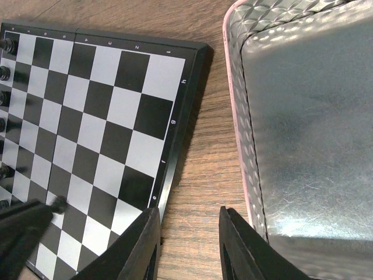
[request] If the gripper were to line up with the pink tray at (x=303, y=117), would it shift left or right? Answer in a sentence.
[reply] From the hand's current position, the pink tray at (x=303, y=117) is to the right.
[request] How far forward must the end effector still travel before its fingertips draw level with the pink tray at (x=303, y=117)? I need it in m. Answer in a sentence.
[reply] The forward offset of the pink tray at (x=303, y=117) from the gripper's fingertips along the gripper's axis is 0.072m.
